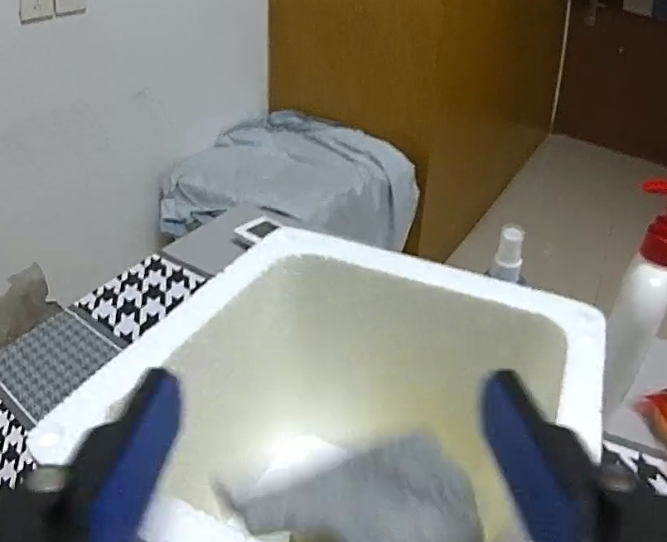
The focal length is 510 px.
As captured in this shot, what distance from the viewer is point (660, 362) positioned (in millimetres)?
401

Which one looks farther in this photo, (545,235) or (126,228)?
(545,235)

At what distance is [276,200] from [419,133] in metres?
0.489

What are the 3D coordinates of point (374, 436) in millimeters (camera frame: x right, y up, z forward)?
(24, -99, 292)

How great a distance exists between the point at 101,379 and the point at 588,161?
3469 mm

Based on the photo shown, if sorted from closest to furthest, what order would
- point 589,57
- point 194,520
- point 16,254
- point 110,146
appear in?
point 194,520 → point 16,254 → point 110,146 → point 589,57

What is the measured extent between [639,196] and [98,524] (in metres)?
3.191

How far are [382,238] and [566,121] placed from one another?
273.7 cm

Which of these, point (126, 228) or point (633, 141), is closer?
point (126, 228)

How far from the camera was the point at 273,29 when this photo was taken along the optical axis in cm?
149.5

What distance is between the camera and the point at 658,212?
8.057 ft

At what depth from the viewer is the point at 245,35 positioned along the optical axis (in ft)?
4.678

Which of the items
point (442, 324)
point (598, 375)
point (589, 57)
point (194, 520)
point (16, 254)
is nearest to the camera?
point (194, 520)

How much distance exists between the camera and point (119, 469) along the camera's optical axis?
0.262ft

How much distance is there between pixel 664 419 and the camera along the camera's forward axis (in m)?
0.329

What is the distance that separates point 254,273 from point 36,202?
1.046 meters

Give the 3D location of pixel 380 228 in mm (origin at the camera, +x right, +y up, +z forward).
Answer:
(130, 117, 1390)

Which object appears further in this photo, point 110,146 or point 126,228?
point 126,228

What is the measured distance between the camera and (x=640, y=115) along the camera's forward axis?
304.0 cm

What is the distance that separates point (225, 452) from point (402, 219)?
124.5 centimetres

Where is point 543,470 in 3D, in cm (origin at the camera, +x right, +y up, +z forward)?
(3.7, -3.6, 8.0)

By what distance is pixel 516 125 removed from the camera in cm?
240.1

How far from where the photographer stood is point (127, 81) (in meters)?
1.132
